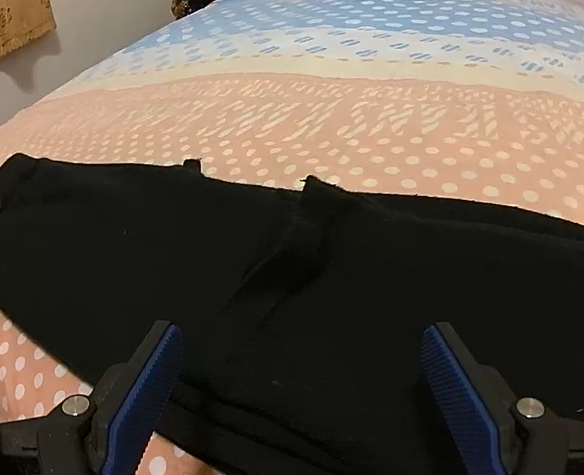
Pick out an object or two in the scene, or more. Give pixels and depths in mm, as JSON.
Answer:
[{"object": "black pants", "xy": [359, 293], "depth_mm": 165}, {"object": "dotted bedspread", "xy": [359, 103], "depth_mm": 349}]

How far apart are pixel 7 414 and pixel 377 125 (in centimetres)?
34.0

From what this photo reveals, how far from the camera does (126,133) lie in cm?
40.1

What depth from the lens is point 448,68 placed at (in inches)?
15.64

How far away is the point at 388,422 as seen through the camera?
0.12 m

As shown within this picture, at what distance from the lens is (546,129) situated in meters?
0.25

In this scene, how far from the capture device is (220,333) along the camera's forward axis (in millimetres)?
169

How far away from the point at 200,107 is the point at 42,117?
1.185 ft

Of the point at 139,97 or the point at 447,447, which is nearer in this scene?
the point at 447,447

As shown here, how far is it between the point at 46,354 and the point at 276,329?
5.94 inches

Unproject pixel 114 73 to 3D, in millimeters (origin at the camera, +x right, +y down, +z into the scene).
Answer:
(-346, -315, 652)

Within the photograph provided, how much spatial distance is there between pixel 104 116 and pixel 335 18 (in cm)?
46.2

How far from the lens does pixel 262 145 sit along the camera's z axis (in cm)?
32.4

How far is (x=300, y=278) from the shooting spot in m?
0.18

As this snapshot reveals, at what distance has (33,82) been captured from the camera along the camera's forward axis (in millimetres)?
1308

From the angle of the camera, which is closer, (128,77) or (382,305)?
(382,305)

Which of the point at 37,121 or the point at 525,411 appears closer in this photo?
the point at 525,411

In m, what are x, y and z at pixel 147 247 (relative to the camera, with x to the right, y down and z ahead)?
(-0.087, 0.006, 0.224)
